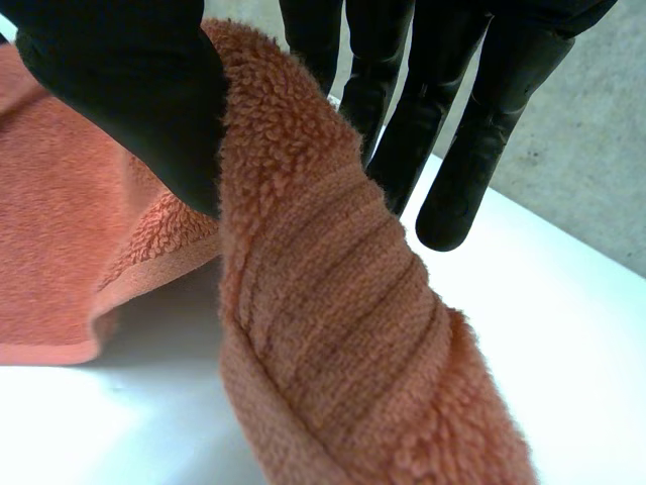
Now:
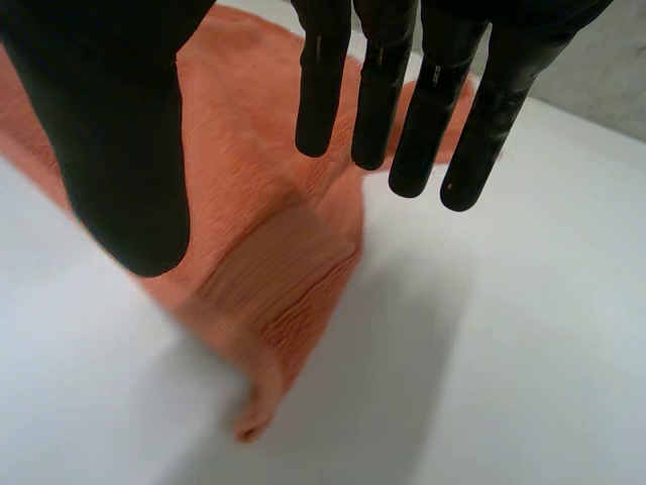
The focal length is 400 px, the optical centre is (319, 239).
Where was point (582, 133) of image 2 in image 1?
[623, 285]
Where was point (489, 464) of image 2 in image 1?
out of view
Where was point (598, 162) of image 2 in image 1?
[641, 326]
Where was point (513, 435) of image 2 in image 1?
out of view
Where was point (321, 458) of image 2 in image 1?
out of view
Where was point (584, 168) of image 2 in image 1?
[628, 335]
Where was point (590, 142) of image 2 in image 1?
[632, 298]
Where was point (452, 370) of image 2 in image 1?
out of view
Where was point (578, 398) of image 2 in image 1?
out of view
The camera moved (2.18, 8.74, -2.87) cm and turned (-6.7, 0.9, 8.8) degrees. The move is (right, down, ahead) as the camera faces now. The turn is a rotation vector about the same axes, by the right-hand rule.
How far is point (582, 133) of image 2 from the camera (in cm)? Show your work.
Match in image 1: (623, 285)
Lens distortion: small
With the camera's turn undone = (623, 285) rotated by (6.7, -0.9, -8.8) degrees = (613, 192)
Disparity in y = 192 - 133 = 59 px
Pixels from centre = 192 - 239 = -47 px
Depth = (focal length * move down - pixels from centre * move ahead) / disparity = (400 * 8.74 - (-47) * (-2.87)) / 59 = (3496 - 134.89) / 59 = 3361.11 / 59 = 57.0 cm
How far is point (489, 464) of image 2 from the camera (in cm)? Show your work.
Match in image 1: out of view, so can't triangulate
Estimated depth ~ 23.4 cm
